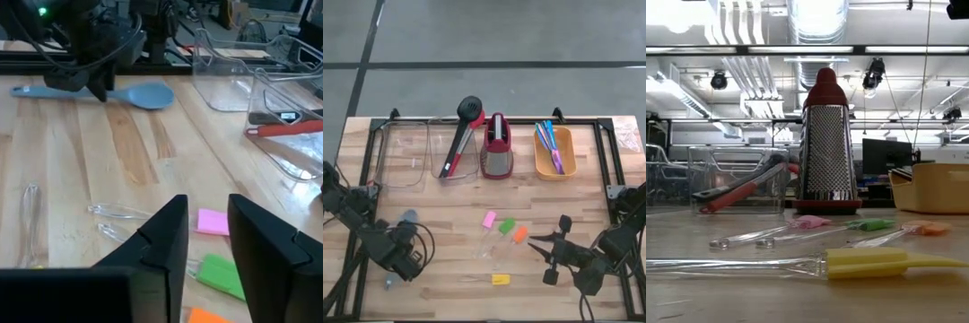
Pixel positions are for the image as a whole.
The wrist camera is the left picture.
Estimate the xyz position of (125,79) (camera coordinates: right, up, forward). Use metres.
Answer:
(-0.072, 0.169, 0.611)

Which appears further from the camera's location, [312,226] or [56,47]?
[56,47]

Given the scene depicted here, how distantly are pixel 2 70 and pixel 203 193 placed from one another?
1.449 ft

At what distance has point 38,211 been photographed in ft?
1.07

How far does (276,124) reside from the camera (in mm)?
466

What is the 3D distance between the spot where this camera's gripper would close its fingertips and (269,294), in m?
0.04

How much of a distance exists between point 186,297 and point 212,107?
37.7 centimetres

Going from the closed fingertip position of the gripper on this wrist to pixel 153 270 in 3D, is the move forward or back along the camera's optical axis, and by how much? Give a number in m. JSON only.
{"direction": "back", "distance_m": 0.051}

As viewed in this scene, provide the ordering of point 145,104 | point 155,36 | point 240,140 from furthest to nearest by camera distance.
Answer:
point 155,36 → point 145,104 → point 240,140

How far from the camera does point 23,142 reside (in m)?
0.41

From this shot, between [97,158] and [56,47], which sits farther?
[56,47]

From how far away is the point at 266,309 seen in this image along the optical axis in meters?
0.07

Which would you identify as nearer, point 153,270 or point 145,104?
point 153,270

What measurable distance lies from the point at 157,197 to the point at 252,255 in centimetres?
28.5

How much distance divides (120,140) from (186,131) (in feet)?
0.36

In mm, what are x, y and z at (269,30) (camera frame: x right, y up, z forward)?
(1361, 1654, 3550)

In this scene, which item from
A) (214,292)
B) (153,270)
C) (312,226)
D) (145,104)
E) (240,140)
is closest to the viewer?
(153,270)

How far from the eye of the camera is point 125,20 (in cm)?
43.7

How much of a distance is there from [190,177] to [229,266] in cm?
13.8

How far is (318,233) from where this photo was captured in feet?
1.11

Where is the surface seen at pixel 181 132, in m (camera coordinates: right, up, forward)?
(0.034, 0.048, 0.479)

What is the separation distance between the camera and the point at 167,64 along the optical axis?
64.4cm

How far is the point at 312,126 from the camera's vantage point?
45.1 cm

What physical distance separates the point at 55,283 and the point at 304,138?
0.54m

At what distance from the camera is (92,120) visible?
18.83 inches

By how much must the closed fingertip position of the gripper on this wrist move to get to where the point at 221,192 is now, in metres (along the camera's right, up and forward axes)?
(0.058, -0.022, 0.271)

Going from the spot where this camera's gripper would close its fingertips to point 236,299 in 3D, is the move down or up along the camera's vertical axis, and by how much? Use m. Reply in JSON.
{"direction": "down", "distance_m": 0.111}
